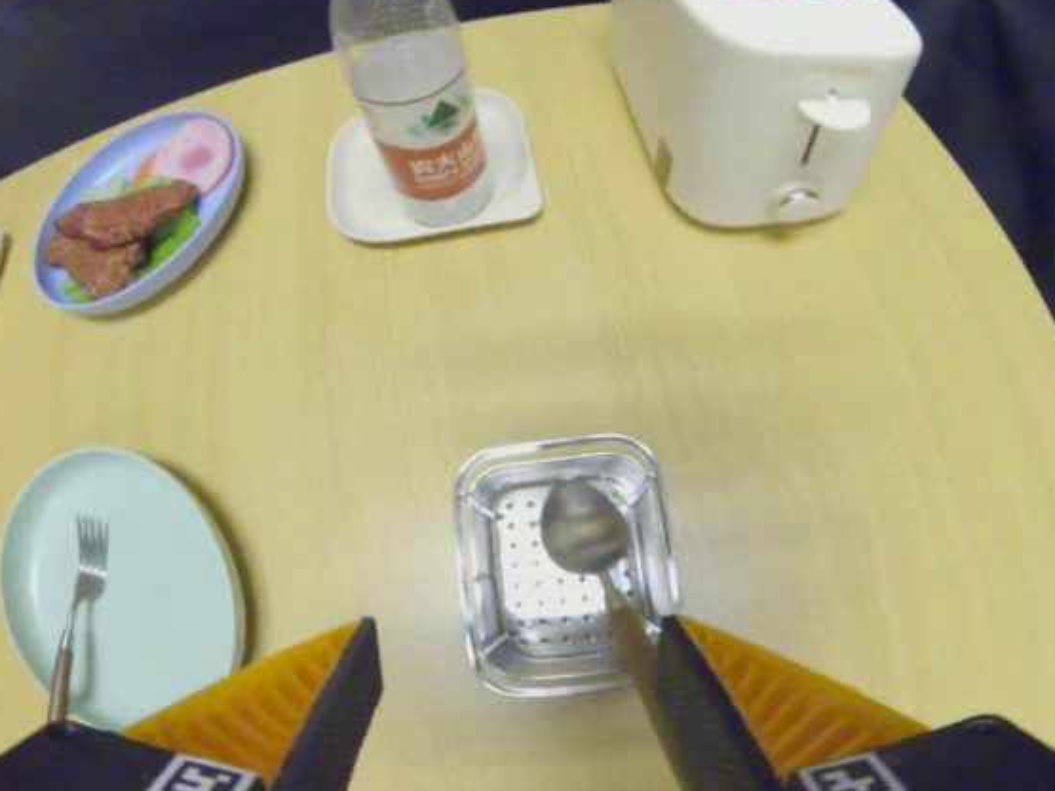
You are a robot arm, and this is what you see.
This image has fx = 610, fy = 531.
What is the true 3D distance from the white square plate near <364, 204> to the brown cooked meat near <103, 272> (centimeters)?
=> 20.2 cm.
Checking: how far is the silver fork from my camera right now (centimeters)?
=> 30.4 cm.
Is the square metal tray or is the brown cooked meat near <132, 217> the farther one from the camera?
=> The brown cooked meat.
